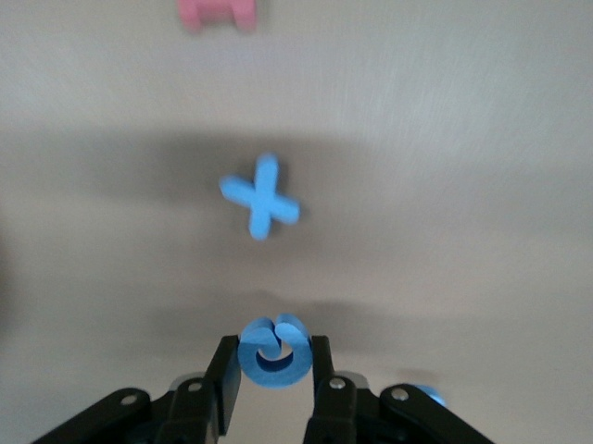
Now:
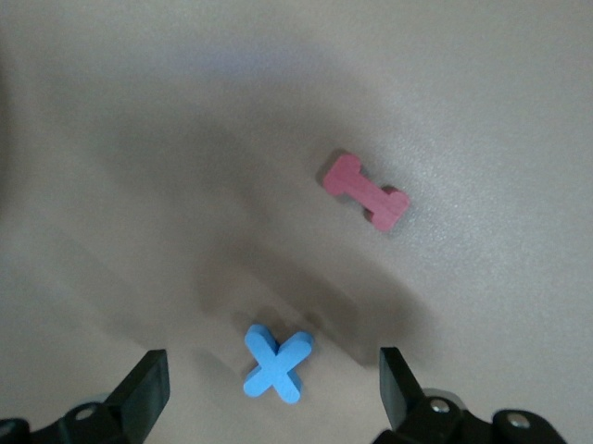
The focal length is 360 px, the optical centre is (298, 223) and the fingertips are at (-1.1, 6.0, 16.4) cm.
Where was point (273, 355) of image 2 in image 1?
[253, 192]
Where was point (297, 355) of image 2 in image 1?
[270, 175]
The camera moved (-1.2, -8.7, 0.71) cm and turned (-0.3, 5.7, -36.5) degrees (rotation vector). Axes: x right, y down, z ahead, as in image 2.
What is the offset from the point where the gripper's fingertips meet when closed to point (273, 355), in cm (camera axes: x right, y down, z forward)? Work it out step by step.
Same point in image 1: (253, 192)
Lens distortion: small
Corrected for the turn = (253, 192) rotated by (0.3, -5.7, 36.5) degrees = (247, 158)
Shift in y = 158 - 355 = -197 px
Pixels from centre = 158 - 223 = -65 px
Depth = (focal length * move down - pixels from centre * move ahead) / shift = (360 * (-8.7) - (-65) * 0.71) / (-197) = (-3132 - (-46.15)) / (-197) = -3085.85 / (-197) = 15.7 cm
Right of the camera = (x - centre x) * depth / focal length = (273 - 298) * 15.7 / 360 = -1.1 cm
Down from the camera = (y - centre y) * depth / focal length = (355 - 223) * 15.7 / 360 = 5.8 cm
From the fingertips = (right, down, depth) - fingertips = (-1.1, 5.8, 15.7) - (-1.1, 6.0, 16.4) = (0.0, -0.2, -0.7) cm
Between the fingers? yes
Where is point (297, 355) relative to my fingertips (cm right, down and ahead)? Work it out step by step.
Same point in image 1: (270, 175)
Lens distortion: small
Corrected for the turn = (270, 175) rotated by (0.3, -5.7, 36.5) degrees = (271, 154)
Shift in y = 154 - 355 = -201 px
Pixels from centre = 154 - 223 = -69 px
Depth = (focal length * move down - pixels from centre * move ahead) / shift = (360 * (-8.7) - (-69) * 0.71) / (-201) = (-3132 - (-48.99)) / (-201) = -3083.01 / (-201) = 15.3 cm
Right of the camera = (x - centre x) * depth / focal length = (297 - 298) * 15.3 / 360 = 0.0 cm
Down from the camera = (y - centre y) * depth / focal length = (355 - 223) * 15.3 / 360 = 5.6 cm
From the fingertips = (right, down, depth) - fingertips = (0.0, 5.6, 15.3) - (-1.1, 6.0, 16.4) = (1.1, -0.4, -1.1) cm
Between the fingers? yes
